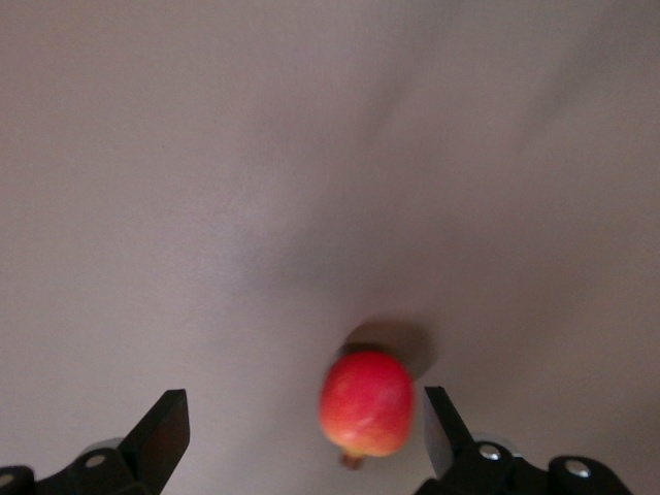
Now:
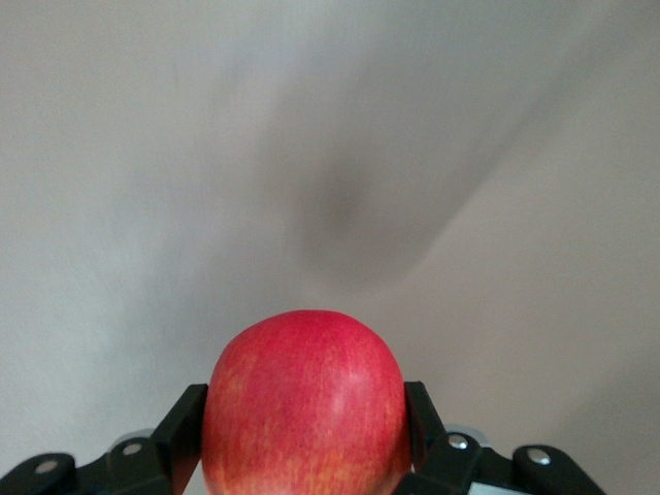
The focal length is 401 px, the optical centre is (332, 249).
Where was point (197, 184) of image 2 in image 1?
[311, 154]
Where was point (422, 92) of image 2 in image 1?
[507, 66]
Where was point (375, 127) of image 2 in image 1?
[462, 101]
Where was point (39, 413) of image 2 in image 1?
[196, 327]
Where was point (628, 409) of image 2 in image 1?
out of view
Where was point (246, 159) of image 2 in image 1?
[350, 133]
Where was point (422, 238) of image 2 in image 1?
[503, 199]
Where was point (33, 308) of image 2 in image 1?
[193, 250]
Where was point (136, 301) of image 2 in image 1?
[264, 247]
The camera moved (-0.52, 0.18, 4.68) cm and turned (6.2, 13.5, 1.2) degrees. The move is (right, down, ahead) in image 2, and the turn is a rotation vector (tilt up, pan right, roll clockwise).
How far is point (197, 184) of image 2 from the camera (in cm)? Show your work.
Match in image 1: (311, 154)
Lens distortion: small
With the camera's turn undone = (311, 154) rotated by (-6.2, -13.5, -1.2) degrees = (213, 198)
Shift in x = 213 - 197 = 16 px
Pixels from centre = 213 - 332 = -119 px
Depth = (focal length × move right - pixels from centre × move ahead) / shift = (401 × (-0.52) - (-119) × 4.68) / 16 = (-208.52 - (-556.92)) / 16 = 348.4 / 16 = 21.8 cm
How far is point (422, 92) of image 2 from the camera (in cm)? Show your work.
Match in image 1: (507, 66)
Lens distortion: small
With the camera's turn undone = (507, 66) rotated by (-6.2, -13.5, -1.2) degrees = (396, 124)
Shift in y = 124 - 92 = 32 px
Pixels from centre = 124 - 249 = -125 px
Depth = (focal length × move down - pixels from centre × move ahead) / shift = (401 × 0.18 - (-125) × 4.68) / 32 = (72.18 - (-585)) / 32 = 657.18 / 32 = 20.5 cm
